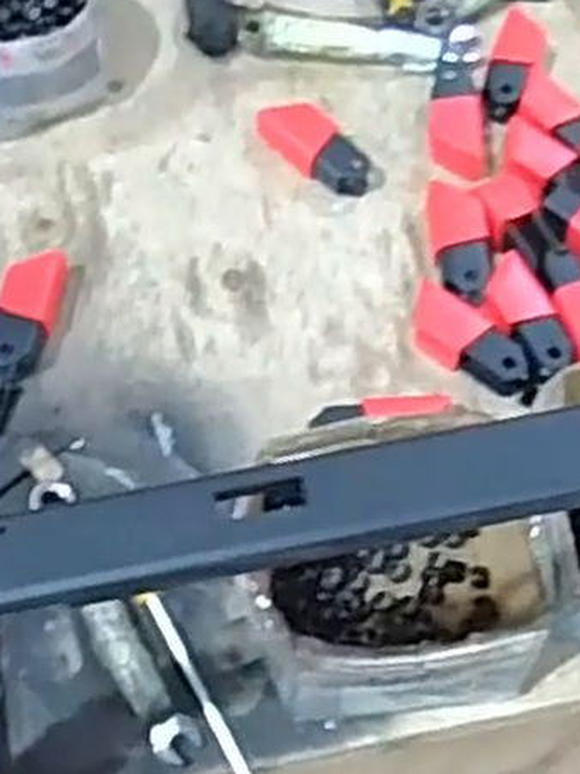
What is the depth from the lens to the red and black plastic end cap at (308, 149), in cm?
82.6
